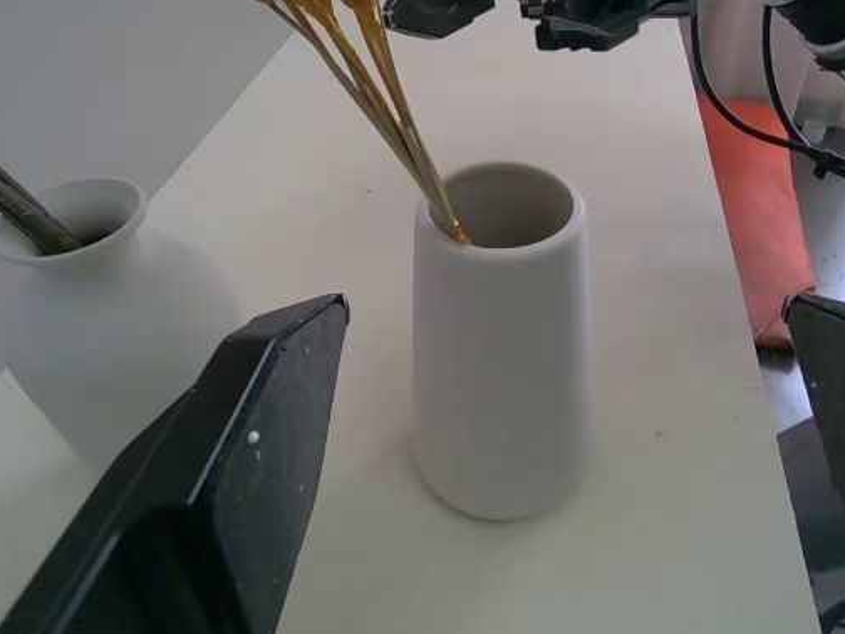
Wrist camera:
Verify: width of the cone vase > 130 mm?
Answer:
No.
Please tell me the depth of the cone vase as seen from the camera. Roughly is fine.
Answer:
222 mm.
